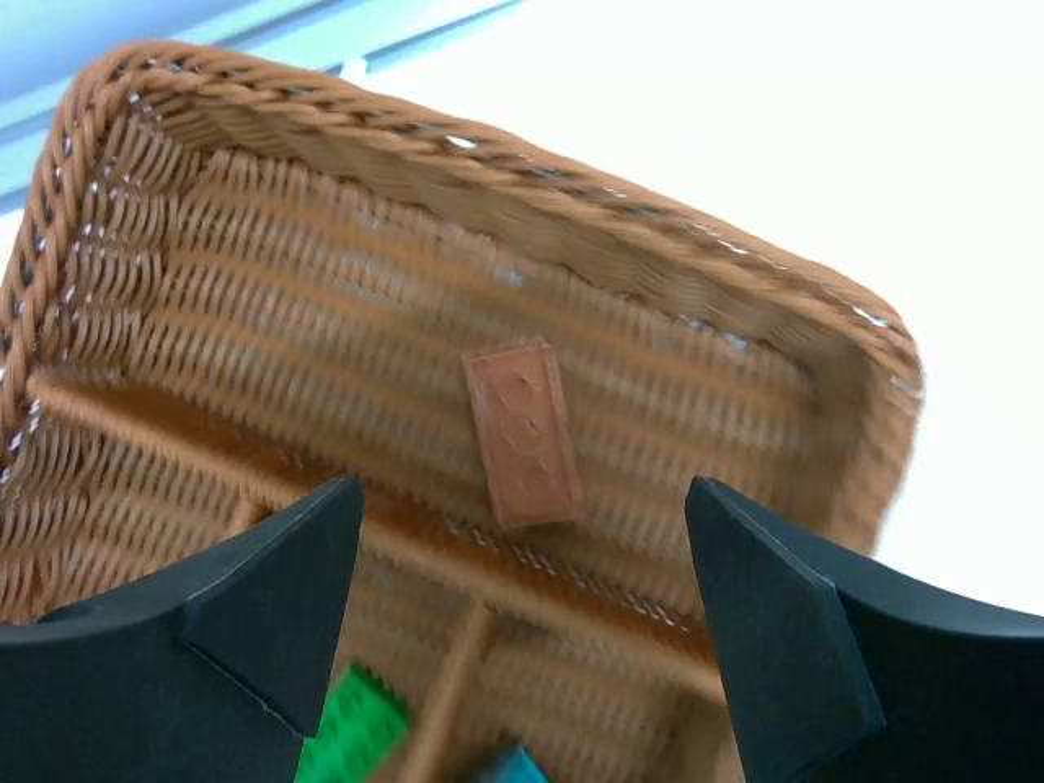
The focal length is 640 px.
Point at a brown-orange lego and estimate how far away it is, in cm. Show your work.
Pixel: (522, 433)
Edge pixels: (507, 346), (540, 524)
Size in the image = sqrt((540 - 507)^2 + (524 - 346)^2) = 181 px
Actual size ≈ 6.7 cm
Depth = focal length * actual size / size in the image = 640 * 6.7 / 181 = 23.7 cm
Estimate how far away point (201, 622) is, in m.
0.077
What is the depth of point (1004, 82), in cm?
23.2
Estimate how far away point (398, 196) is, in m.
0.241
